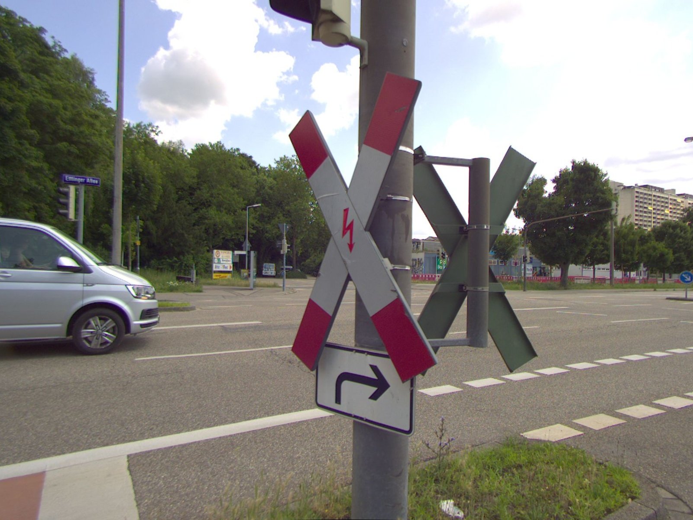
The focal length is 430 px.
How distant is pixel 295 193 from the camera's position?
59751 millimetres

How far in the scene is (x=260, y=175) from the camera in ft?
202

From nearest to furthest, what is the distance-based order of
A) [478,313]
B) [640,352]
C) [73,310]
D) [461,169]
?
1. [461,169]
2. [478,313]
3. [73,310]
4. [640,352]

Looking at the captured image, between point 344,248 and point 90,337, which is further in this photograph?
point 90,337

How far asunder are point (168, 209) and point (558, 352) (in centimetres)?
3978

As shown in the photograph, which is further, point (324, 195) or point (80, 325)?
point (80, 325)

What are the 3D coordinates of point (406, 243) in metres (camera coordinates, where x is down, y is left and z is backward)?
(-0.07, -0.28, -2.00)

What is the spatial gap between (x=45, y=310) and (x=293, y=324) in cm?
461

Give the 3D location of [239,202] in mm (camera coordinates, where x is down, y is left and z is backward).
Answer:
(-7097, 13606, -54585)

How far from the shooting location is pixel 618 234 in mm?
47995

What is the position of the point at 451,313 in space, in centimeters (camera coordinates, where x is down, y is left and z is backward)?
(28, -59, -237)

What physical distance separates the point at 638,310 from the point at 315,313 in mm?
10864

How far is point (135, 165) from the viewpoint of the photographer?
21709mm

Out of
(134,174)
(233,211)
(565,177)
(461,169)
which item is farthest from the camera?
(233,211)

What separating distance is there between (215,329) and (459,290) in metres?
7.19

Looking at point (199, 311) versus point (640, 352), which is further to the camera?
point (199, 311)

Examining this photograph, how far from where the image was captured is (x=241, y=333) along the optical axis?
26.5 ft

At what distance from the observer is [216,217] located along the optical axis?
50915 millimetres

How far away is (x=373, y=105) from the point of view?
1.76 m

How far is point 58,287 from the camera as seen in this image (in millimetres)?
6254

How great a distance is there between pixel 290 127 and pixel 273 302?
12.4 m

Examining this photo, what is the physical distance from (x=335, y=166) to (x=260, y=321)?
7857 millimetres

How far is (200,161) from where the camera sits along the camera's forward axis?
56.7 metres
